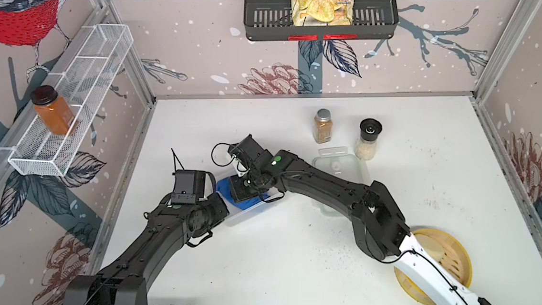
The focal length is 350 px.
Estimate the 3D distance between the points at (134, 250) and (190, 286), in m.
0.37
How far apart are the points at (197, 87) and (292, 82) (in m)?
0.34
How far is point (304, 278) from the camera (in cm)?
84.6
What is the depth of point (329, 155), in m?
1.06
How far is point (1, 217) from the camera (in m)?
0.67
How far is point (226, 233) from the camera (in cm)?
91.1
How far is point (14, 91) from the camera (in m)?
0.70
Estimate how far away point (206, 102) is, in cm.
121.4
